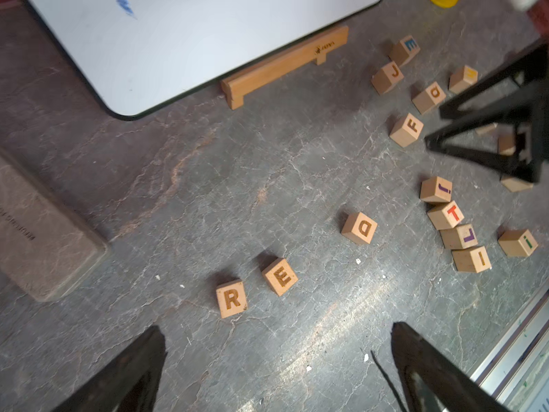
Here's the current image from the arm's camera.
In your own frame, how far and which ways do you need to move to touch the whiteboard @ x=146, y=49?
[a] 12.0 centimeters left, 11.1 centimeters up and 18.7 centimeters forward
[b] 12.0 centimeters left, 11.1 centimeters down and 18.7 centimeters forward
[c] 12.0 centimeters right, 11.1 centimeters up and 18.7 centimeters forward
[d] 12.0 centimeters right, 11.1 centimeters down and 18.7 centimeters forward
[a]
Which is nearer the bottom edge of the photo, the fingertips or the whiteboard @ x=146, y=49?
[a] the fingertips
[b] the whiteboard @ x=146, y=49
[a]
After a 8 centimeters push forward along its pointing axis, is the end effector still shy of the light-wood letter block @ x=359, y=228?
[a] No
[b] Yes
[b]
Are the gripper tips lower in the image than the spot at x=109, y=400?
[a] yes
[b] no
[b]
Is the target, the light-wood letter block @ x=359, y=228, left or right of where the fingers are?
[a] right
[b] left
[a]
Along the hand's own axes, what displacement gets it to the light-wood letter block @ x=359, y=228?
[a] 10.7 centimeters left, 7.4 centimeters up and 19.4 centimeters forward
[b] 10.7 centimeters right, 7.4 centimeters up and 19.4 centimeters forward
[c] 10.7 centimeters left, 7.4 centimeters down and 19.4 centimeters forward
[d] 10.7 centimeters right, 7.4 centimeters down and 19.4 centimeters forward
[d]
